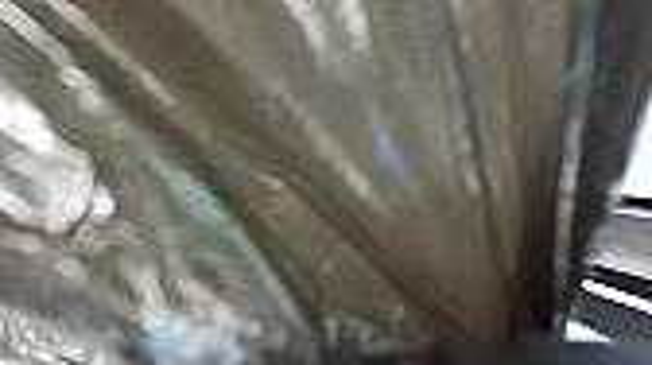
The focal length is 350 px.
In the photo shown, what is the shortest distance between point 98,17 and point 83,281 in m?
0.071

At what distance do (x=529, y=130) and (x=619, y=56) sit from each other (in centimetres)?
2.8

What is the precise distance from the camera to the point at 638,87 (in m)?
0.092

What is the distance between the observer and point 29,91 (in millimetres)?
87

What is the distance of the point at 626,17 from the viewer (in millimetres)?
83

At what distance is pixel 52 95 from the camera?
8.8 centimetres

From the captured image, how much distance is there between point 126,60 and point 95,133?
21mm

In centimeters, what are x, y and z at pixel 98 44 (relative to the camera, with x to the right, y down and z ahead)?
(-5.6, -3.4, 8.8)

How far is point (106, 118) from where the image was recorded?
0.090 metres

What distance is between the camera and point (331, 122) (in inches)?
3.37

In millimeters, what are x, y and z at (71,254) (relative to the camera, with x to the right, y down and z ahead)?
(-71, 20, 99)

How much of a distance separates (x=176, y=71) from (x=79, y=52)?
25mm

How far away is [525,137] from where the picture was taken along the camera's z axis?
0.090 meters

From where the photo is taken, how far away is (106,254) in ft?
0.321

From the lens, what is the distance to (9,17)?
0.086 metres

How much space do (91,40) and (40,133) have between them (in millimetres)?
28

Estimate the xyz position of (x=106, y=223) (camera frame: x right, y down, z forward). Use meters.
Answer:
(-0.059, 0.011, 0.096)
